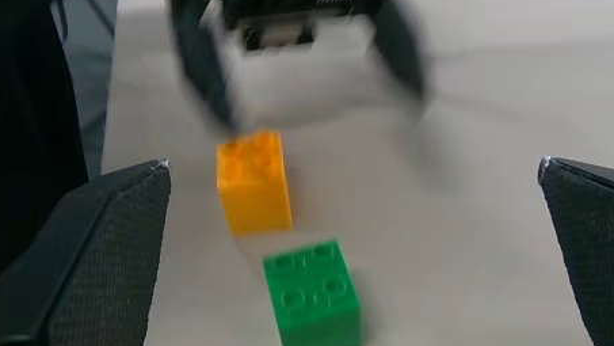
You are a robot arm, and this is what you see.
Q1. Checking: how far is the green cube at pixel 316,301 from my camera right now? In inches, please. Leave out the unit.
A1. 7.5

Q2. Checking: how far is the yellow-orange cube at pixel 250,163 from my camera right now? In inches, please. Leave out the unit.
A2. 9.5

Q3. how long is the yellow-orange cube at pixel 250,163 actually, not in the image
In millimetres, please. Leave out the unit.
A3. 46

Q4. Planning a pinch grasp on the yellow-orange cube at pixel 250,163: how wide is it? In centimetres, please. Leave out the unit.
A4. 2.9

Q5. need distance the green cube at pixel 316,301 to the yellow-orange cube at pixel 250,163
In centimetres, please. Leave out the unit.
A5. 7.4

